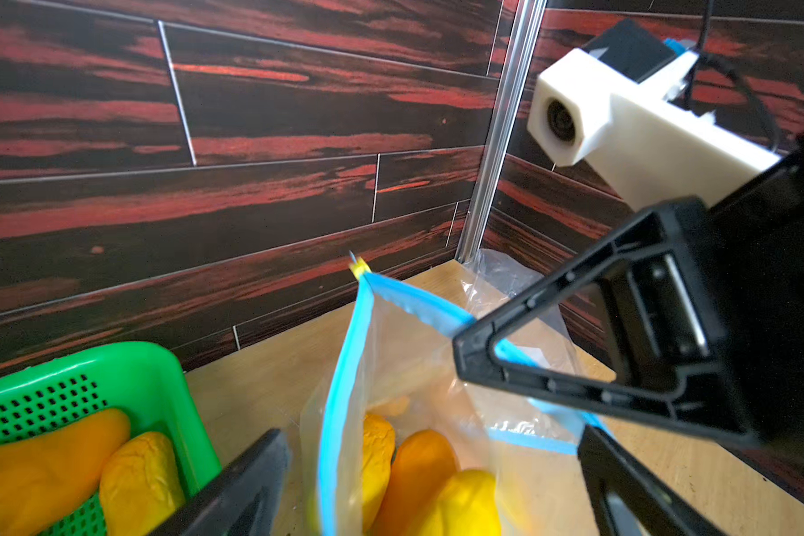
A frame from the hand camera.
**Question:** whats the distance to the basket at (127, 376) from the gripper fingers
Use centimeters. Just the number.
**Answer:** 36.5

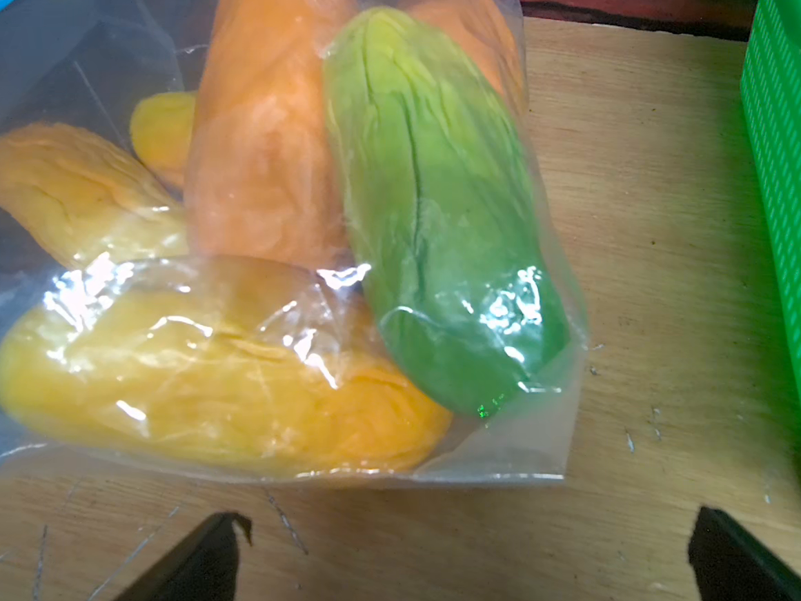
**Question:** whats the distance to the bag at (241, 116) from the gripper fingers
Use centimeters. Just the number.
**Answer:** 11.4

